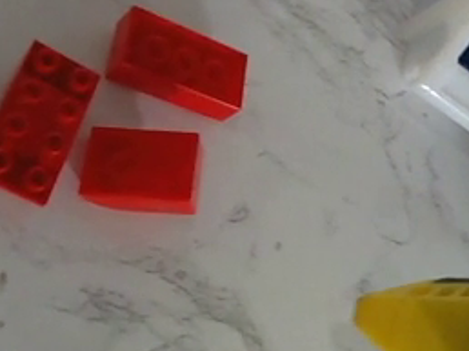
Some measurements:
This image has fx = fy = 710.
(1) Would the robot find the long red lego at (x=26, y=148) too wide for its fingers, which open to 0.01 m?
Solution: Yes.
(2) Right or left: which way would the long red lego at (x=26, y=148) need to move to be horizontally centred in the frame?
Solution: Right.
